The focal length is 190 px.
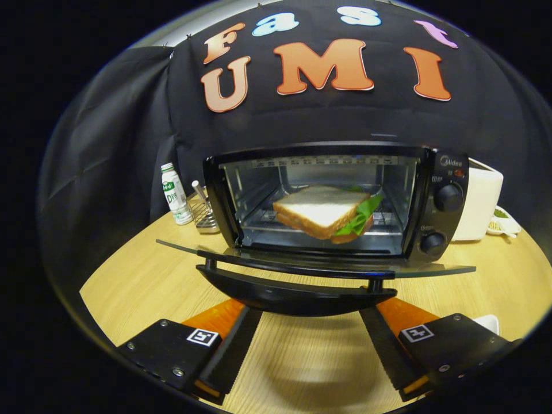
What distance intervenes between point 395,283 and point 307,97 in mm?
666

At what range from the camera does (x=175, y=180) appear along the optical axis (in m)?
0.439

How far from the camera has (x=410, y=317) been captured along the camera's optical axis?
0.071 m

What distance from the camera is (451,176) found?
0.131 m

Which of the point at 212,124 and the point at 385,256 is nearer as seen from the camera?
the point at 385,256

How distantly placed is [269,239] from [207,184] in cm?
13.7

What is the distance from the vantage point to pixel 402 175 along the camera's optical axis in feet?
0.704

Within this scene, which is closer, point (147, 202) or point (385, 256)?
point (385, 256)

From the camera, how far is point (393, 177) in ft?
0.899

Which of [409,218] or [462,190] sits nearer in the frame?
[462,190]

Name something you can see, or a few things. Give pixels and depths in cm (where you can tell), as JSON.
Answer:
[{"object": "toaster oven", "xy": [335, 199], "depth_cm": 23.5}, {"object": "bottle", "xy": [176, 194], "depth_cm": 44.7}, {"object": "wooden tabletop", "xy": [140, 282]}, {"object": "door handle", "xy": [293, 294], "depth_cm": 8.8}]

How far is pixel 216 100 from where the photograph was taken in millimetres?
685

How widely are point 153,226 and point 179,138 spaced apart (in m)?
0.600

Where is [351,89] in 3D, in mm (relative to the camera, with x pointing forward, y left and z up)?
(475, -228, 456)

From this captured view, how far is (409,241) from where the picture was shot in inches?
7.70

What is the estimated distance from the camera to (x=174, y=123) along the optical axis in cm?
81.4

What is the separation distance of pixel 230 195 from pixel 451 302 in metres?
0.358

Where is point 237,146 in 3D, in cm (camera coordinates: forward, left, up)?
(74.9, 16.8, 29.1)
